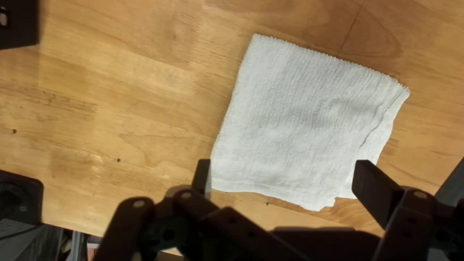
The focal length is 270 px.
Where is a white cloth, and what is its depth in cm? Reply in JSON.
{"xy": [314, 105], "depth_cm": 34.2}
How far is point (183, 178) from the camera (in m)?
0.39
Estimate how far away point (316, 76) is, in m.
0.33
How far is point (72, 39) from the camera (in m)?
0.31
